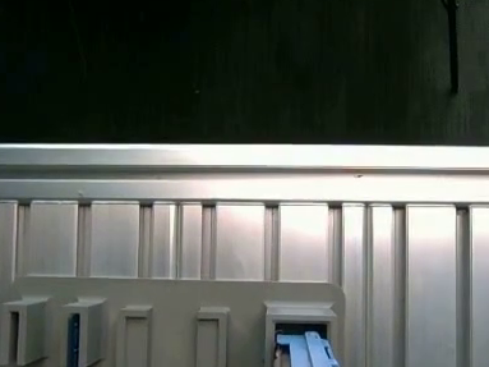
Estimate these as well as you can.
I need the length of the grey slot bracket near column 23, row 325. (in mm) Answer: Estimated 37 mm.
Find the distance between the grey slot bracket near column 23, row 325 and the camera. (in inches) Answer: 11.2 in or so.
